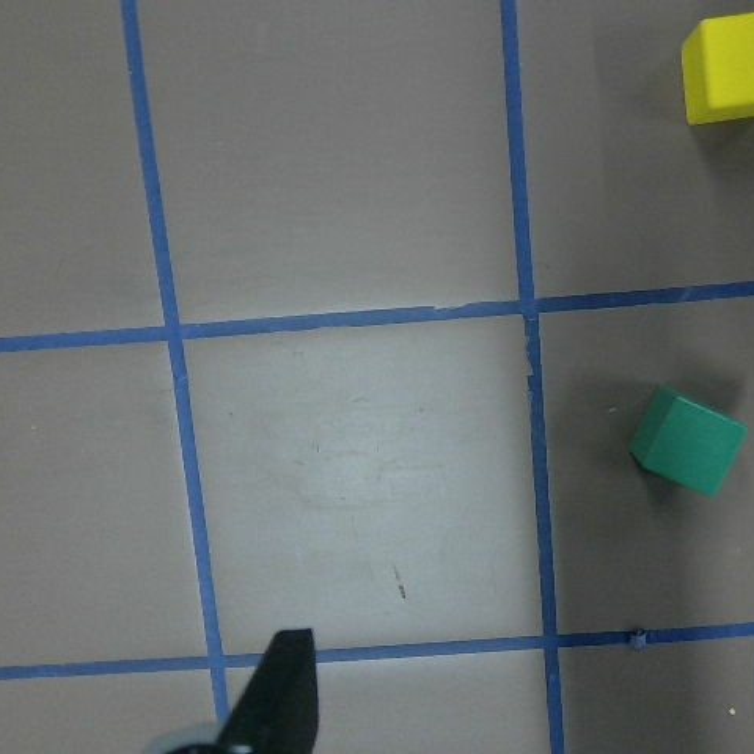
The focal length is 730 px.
- Across, is the green block @ (685, 440) bigger than 9 centimetres? Return a boolean.
- False
- What depth would a depth sensor at the camera report for the green block @ (685, 440)? (Unit: cm) Roughly is fine. Say it as you would aloud.
- Forty-five centimetres.
- From the camera, how far is the yellow block @ (734, 55)? (Unit: cm) Roughly is fine. Say it as you would aloud.
- Forty-one centimetres.
